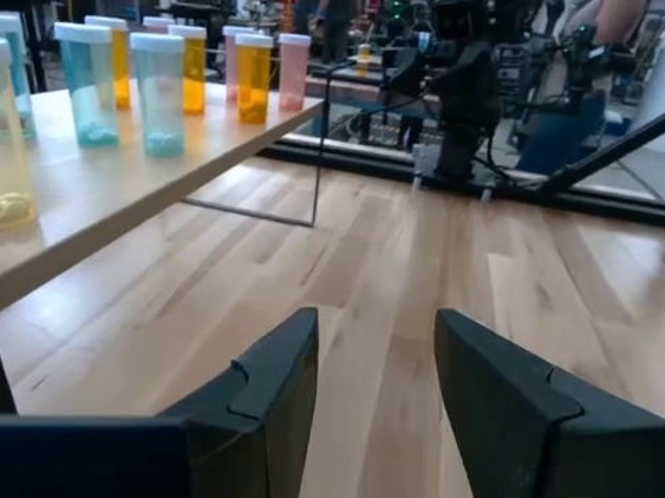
checking depth order, the spot at (532, 188) or the spot at (173, 114) nearer the camera? Answer in JSON.

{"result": "spot at (173, 114)"}

checking depth order, the spot at (171, 197) or the spot at (423, 179) nearer the camera? Answer in JSON.

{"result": "spot at (171, 197)"}

checking depth order, the spot at (136, 385) or the spot at (329, 332) nearer the camera? Answer in JSON.

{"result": "spot at (136, 385)"}

What's the camera's distance to the spot at (7, 347) in centimeters? No need to be exact. Answer in JSON.

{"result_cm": 31}

